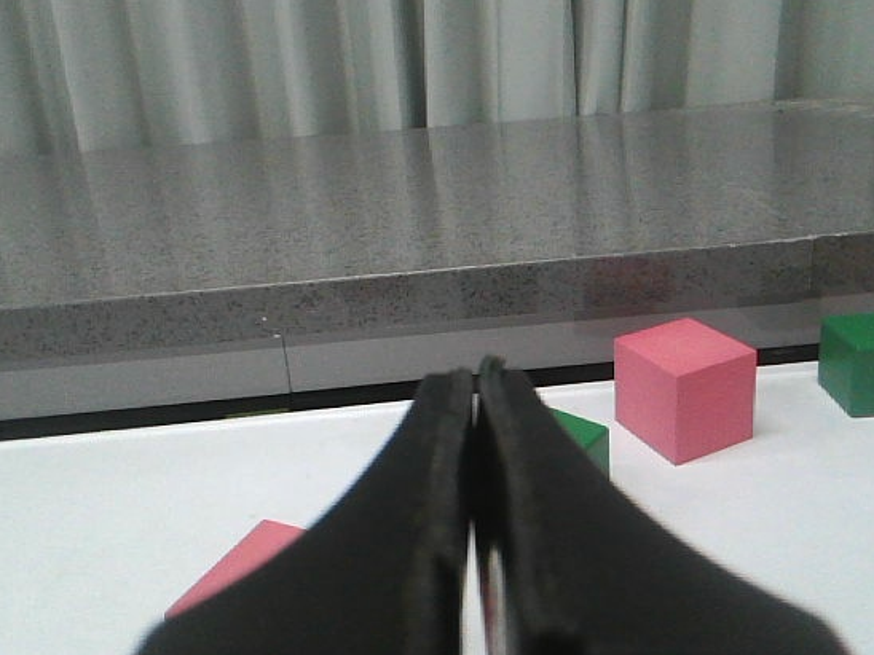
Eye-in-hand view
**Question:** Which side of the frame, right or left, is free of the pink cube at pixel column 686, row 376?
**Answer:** left

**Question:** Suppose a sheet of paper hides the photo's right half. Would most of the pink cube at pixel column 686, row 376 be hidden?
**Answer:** yes

